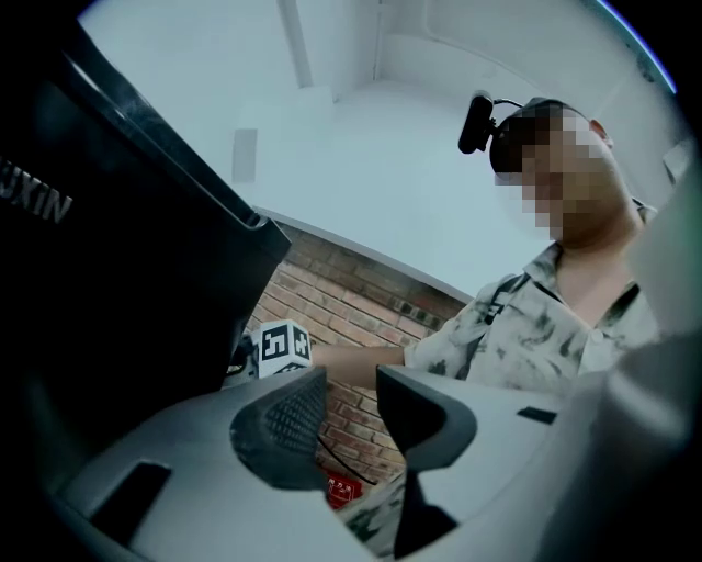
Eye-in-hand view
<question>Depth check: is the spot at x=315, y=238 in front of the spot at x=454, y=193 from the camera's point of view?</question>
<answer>no</answer>
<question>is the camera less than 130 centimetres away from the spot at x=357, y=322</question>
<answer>yes</answer>
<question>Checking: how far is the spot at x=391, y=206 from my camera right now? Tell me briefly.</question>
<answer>Measured from the camera, the spot at x=391, y=206 is 55.0 centimetres away.</answer>
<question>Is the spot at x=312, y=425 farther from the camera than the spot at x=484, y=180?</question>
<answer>no</answer>
